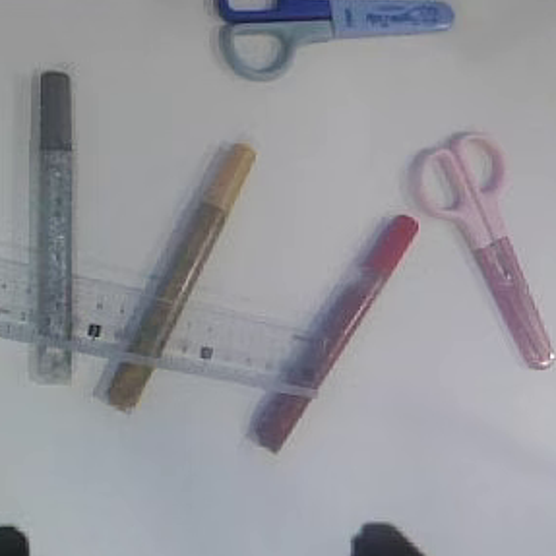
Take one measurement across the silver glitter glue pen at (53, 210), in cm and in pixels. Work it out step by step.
Physical span: about 13.0 cm
Edge pixels: (53, 72), (53, 382)
Span in pixels = 382 - 72 = 310 px
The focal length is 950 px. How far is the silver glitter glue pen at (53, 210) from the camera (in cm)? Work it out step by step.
Distance = focal length * physical span / span in pixels = 950 * 13.0 / 310 = 39.8 cm
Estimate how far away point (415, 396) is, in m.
0.459
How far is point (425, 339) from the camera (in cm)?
46.2
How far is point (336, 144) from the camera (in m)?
0.452
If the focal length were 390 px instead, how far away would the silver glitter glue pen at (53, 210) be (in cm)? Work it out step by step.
Distance = focal length * physical span / span in pixels = 390 * 13.0 / 310 = 16.4 cm
